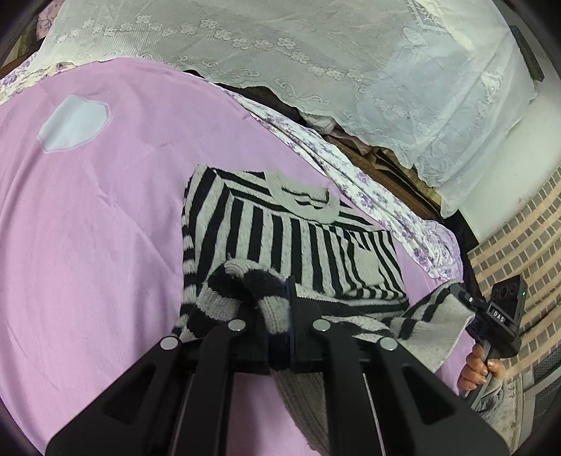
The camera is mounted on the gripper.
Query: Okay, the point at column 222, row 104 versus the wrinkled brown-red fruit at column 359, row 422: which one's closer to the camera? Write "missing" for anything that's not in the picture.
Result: missing
Query: Give a pixel on a small black-and-grey striped sweater, and its distance along the optical axis in centimeters. Write "missing" for anything that's not in the picture.
Result: column 298, row 242, 27.6 centimetres
Query: Say how far the point at column 173, row 381 is from the point at column 184, row 61. Answer in centimeters.
Result: Roughly 72.7 centimetres
